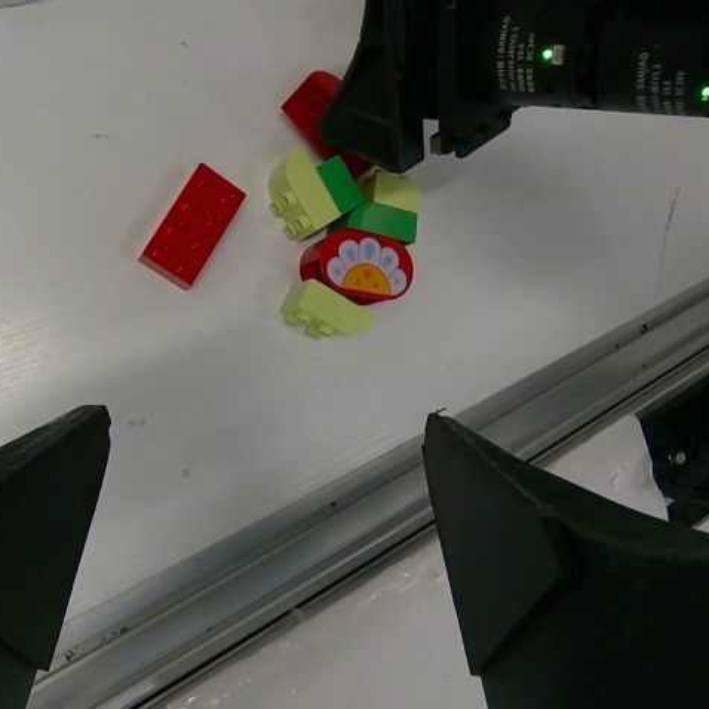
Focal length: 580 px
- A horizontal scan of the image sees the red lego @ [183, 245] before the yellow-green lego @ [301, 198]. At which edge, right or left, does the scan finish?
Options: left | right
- right
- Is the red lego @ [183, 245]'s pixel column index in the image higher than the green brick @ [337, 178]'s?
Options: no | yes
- no
